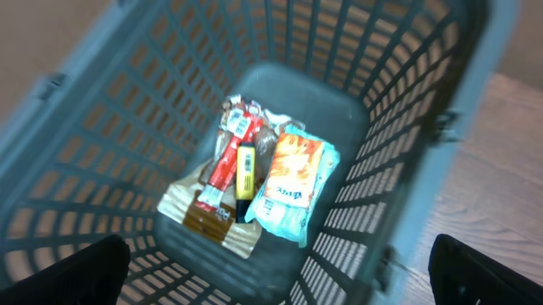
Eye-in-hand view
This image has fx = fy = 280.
The camera depth at the yellow highlighter seen at (246, 151) is 39.4cm.
For alignment with the teal packet seen at (283, 219), the direction of travel is right.
Relative to the jaws, the side-to-side position of the yellow highlighter seen at (246, 151) is 3.8cm to the left.
The approach-axis offset between the TCP and the teal packet seen at (283, 219) is 17.2cm.
